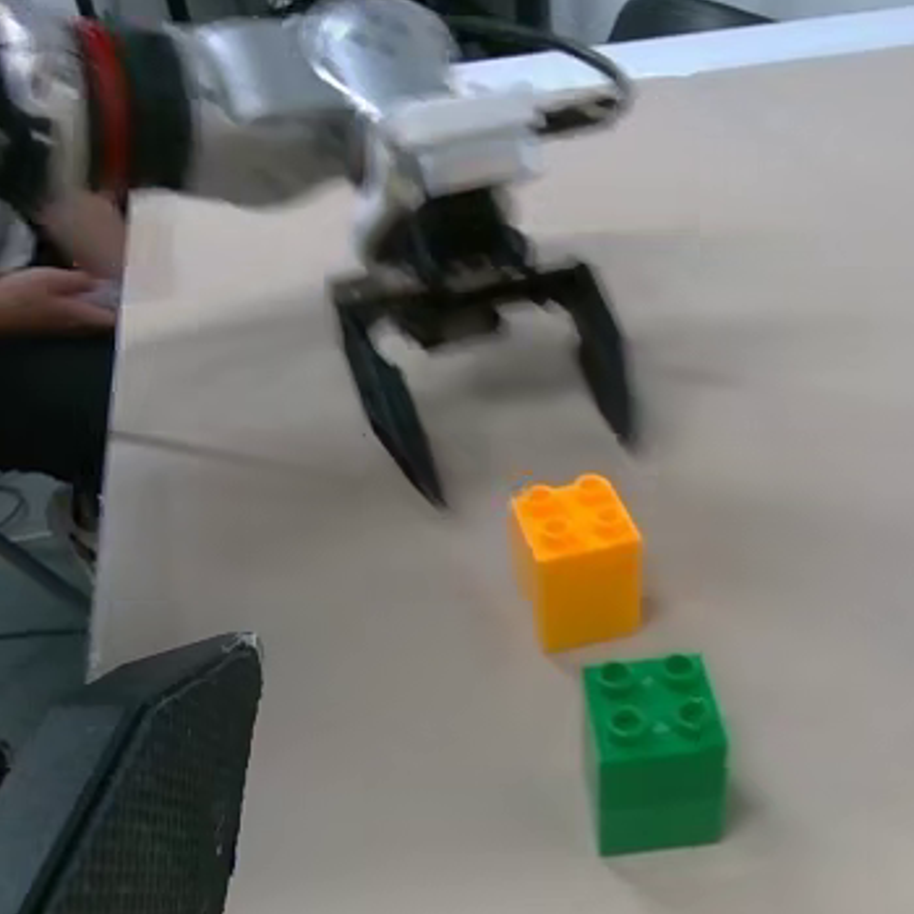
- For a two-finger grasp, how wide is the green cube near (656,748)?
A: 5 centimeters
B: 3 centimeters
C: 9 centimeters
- B
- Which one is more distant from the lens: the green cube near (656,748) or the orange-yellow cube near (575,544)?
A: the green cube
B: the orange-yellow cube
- B
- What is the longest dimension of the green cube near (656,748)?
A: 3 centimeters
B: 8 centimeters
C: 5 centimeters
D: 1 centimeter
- C
